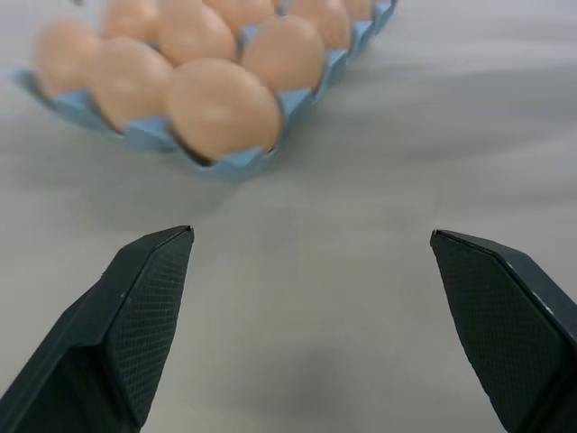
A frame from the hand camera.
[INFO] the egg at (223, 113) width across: 4.8 centimetres.
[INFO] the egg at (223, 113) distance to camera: 15.1 centimetres.
